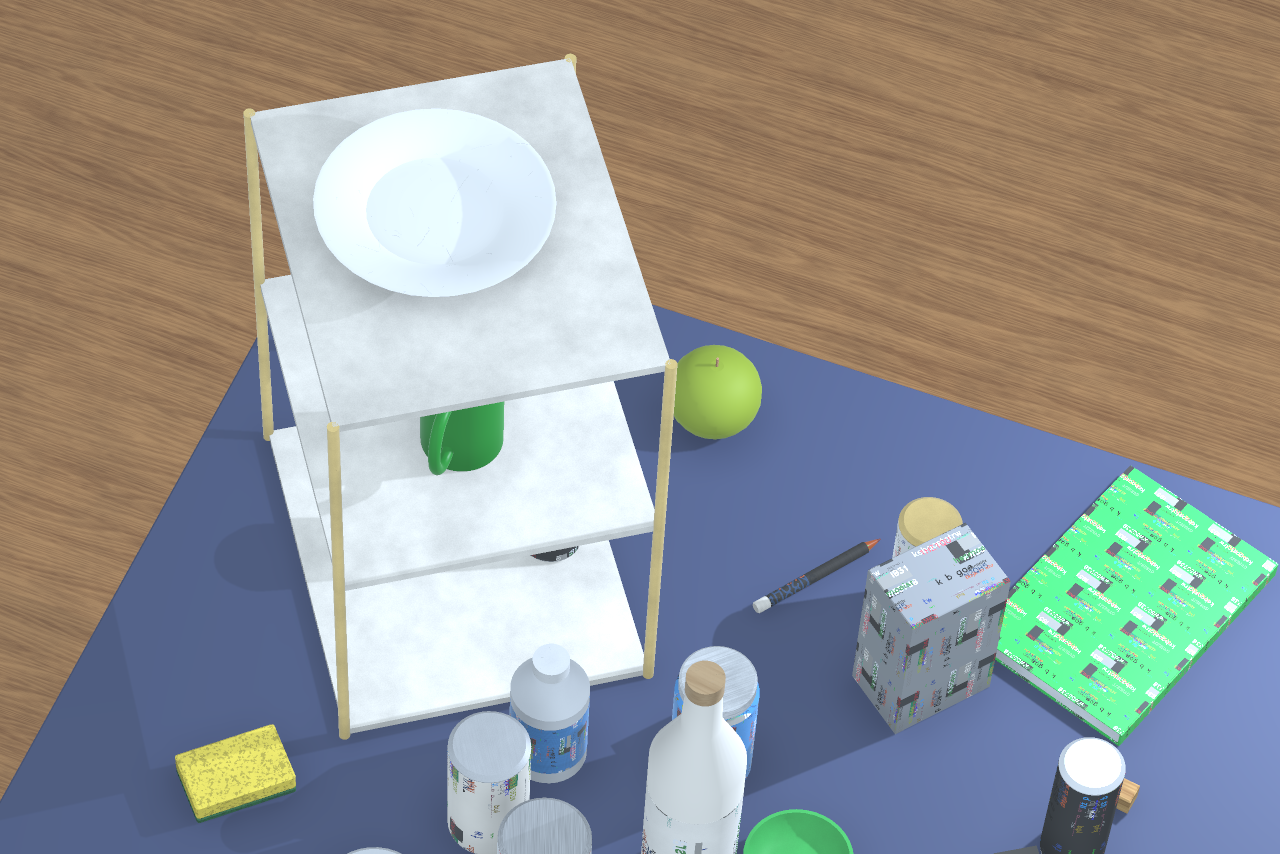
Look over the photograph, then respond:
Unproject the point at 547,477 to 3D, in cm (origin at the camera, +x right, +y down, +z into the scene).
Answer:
(-7.4, 4.0, 324.2)

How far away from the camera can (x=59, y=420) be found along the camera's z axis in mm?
4433

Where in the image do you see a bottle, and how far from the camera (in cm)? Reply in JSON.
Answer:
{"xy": [695, 774], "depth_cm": 309.8}

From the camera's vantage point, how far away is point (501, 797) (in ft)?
10.541

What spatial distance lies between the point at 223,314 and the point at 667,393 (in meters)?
1.539

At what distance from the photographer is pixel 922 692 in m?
3.339

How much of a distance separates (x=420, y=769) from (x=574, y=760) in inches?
5.03

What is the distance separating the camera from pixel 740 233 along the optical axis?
4624mm

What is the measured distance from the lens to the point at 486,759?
319.9 centimetres

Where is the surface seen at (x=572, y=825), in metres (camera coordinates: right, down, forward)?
(-0.053, 0.312, 3.181)

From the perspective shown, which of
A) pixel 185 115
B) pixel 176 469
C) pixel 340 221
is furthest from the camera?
pixel 185 115

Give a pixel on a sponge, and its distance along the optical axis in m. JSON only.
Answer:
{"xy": [235, 773], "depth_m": 3.296}

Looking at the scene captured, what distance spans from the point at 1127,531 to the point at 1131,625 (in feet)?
0.316

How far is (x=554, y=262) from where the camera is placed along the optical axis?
3.101 metres

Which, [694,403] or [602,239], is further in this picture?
[694,403]

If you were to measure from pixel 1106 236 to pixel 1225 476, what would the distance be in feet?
1.149

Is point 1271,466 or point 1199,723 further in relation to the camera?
point 1271,466

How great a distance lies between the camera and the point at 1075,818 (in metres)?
3.225

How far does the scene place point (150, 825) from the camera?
129.62 inches
